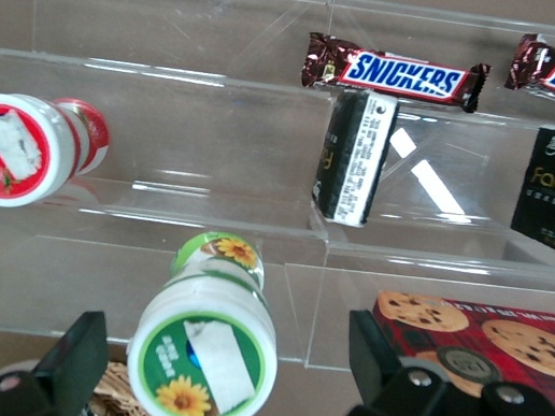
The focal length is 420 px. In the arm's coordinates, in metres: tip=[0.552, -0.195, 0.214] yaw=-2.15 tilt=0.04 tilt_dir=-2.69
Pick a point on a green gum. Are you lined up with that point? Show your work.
Green gum: at (204, 354)
Going straight down, the gripper lands at: (229, 315)
Gap right in the image ≈ -0.009 m
Gap up in the image ≈ -0.010 m
Image right, in the arm's axes = (cos(yaw), sin(yaw)) = (cos(-2.15), sin(-2.15)) = (-0.547, -0.837)
Image up, in the arm's axes = (-sin(yaw), cos(yaw)) = (0.837, -0.547)
Move = gap right × image right + gap up × image up = -0.009 × (-0.547, -0.837) + (-0.010) × (0.837, -0.547) = (-0.003, 0.013) m
Goal = tip + move = (0.552, -0.195) + (-0.003, 0.013) = (0.549, -0.182) m
Distance to move = √((-0.003)² + 0.013²) = 0.013 m
Lined up (within 0.02 m)? 0.013 < 0.02, so yes
